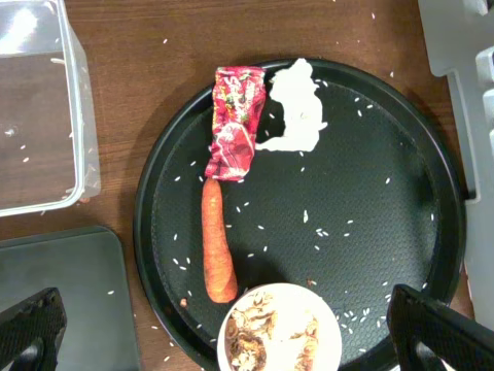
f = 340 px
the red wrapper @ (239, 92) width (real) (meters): 0.047
